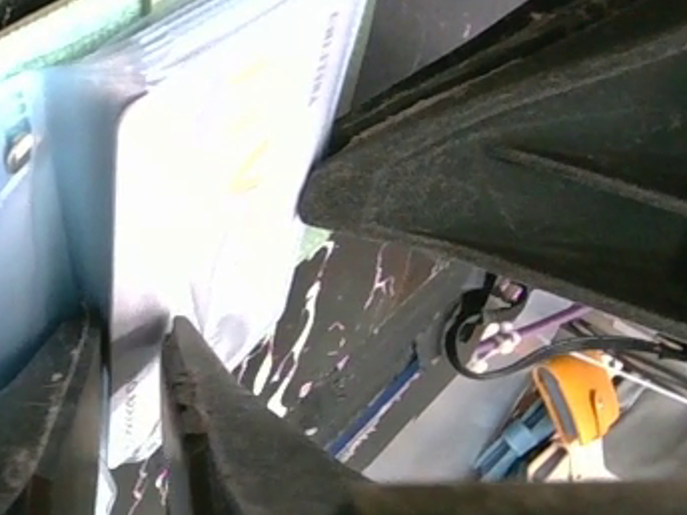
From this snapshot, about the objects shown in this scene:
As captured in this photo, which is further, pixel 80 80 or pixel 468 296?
pixel 468 296

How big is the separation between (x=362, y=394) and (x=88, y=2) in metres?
0.267

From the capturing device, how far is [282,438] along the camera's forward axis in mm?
90

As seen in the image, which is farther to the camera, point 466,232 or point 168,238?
point 466,232

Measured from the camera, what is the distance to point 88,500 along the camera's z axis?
0.111 metres

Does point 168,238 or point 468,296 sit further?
point 468,296

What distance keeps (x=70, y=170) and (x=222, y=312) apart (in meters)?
0.059

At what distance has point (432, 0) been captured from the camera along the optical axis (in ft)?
0.679

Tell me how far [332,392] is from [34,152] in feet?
0.711

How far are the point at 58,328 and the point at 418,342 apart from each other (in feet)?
0.900

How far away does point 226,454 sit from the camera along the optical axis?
0.082 m

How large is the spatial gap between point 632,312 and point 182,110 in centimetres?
9.8

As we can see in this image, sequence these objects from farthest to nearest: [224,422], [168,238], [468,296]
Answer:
[468,296] > [168,238] > [224,422]

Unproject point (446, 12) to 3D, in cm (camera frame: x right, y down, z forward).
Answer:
(2.4, -6.0, 21.9)

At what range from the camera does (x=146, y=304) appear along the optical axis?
13.6 cm

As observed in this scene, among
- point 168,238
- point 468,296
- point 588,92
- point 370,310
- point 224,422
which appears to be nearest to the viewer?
point 224,422

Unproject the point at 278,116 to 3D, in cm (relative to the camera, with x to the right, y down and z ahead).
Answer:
(-1.1, -2.3, 14.2)

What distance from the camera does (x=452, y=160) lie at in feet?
0.531

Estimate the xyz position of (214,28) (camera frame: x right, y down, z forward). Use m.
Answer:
(-0.017, -0.031, 0.116)

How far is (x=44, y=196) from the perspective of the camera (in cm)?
11.4

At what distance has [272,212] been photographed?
0.526ft

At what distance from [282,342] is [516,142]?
10.3 cm

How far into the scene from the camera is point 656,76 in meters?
0.153
